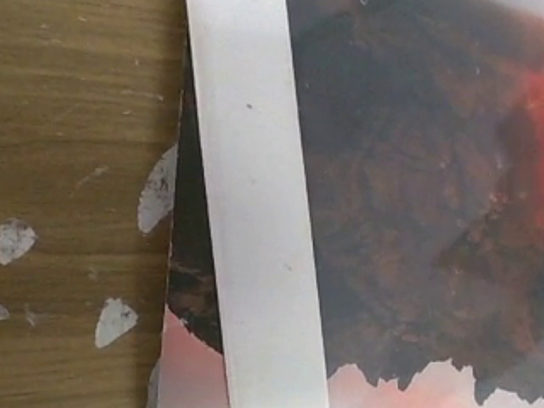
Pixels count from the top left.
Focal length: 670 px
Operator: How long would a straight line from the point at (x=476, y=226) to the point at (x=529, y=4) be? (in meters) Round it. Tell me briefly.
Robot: Going straight from the point at (x=476, y=226) to the point at (x=529, y=4) covers 0.07 meters.
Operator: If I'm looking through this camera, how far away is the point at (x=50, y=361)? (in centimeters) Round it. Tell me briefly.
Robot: From the lens, the point at (x=50, y=361) is about 14 centimeters away.
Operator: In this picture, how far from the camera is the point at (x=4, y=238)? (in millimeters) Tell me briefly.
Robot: The depth of the point at (x=4, y=238) is 134 millimeters.
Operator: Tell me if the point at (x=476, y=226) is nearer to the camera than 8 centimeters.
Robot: No.
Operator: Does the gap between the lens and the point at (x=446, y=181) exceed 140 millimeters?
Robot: Yes.
